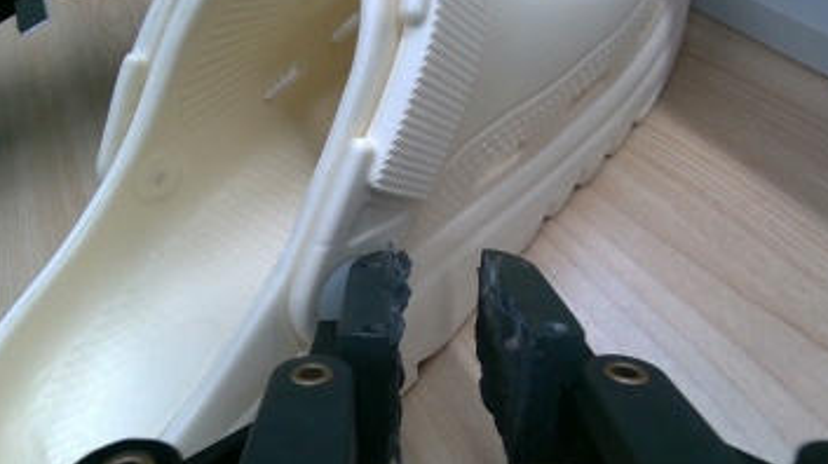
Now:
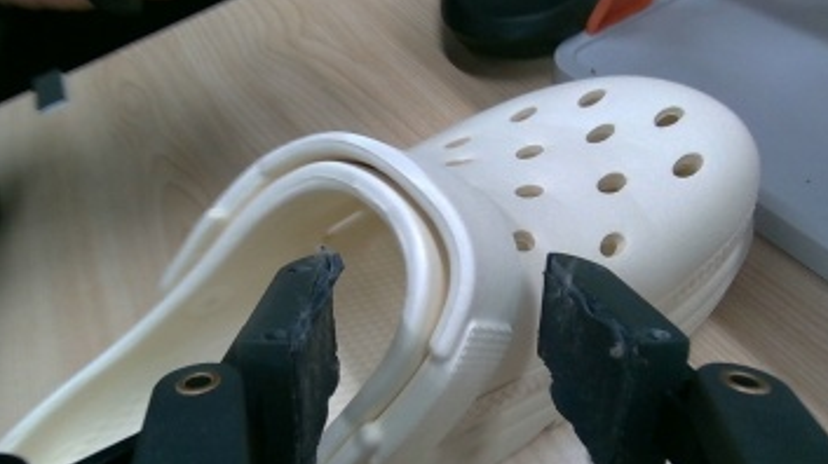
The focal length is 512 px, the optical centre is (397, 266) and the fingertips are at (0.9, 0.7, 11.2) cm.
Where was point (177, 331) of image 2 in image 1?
[129, 220]
